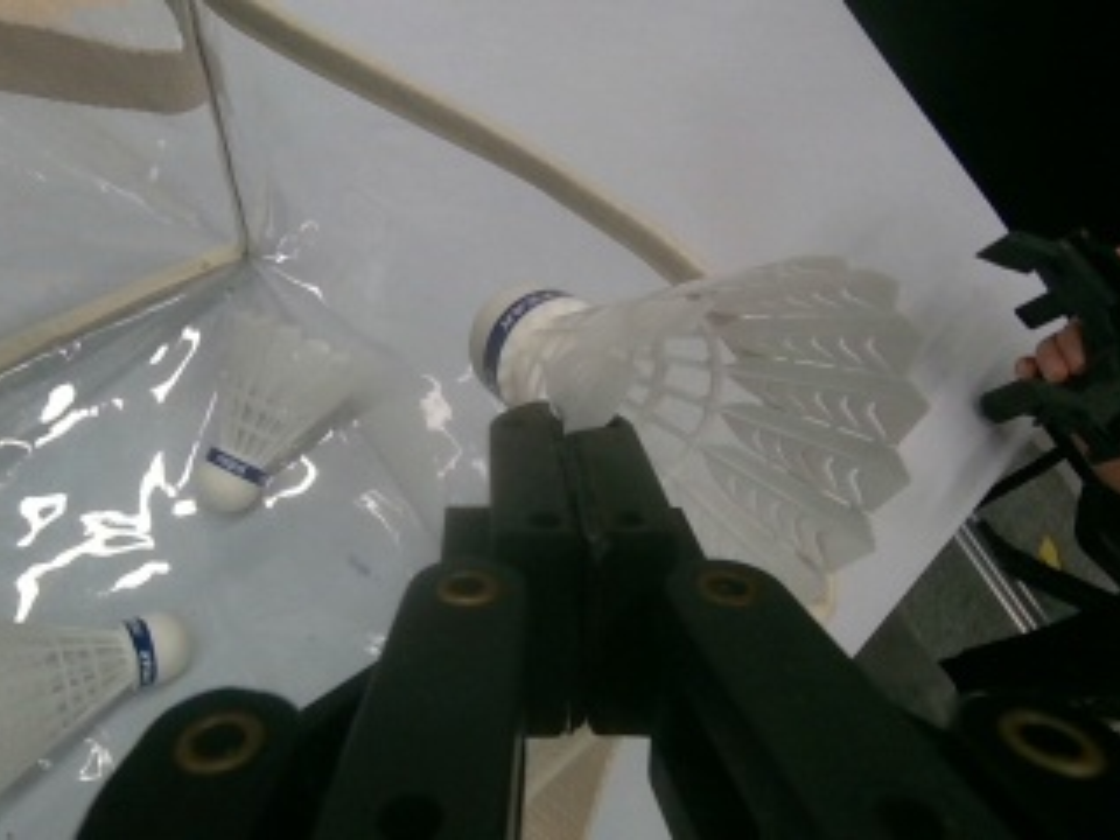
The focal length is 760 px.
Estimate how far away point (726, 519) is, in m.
0.169
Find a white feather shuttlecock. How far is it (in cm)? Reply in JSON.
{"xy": [285, 376], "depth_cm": 30.0}
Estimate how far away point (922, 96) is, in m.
0.672
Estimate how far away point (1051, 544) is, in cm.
158.3
